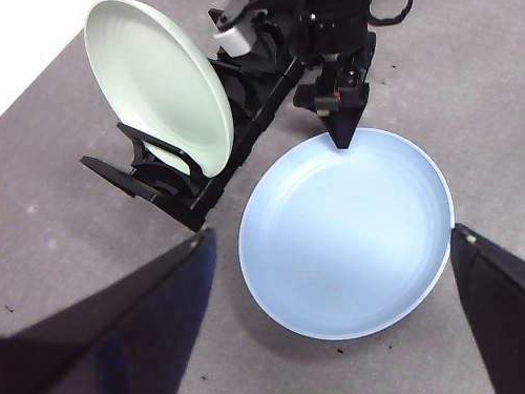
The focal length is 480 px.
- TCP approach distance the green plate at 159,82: 37.1cm
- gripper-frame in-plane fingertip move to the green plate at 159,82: left by 18.0cm, then down by 4.0cm
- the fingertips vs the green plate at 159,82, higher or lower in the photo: lower
